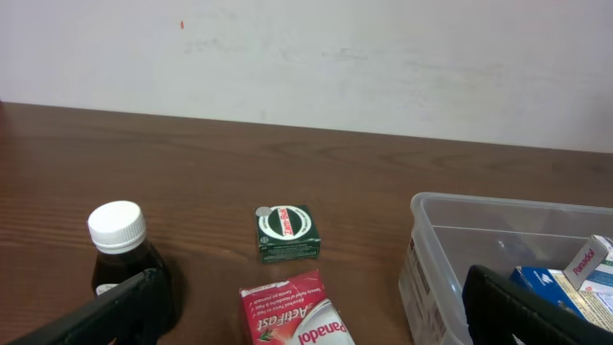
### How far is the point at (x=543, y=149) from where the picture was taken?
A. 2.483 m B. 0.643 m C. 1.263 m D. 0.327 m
B

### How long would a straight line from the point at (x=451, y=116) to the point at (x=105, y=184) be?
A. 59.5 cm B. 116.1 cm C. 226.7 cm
A

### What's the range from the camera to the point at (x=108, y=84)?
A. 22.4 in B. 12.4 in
A

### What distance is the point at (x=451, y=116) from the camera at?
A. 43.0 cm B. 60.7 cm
B

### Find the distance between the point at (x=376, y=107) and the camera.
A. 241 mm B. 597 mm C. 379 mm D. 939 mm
B

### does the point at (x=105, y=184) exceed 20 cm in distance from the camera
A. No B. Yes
B

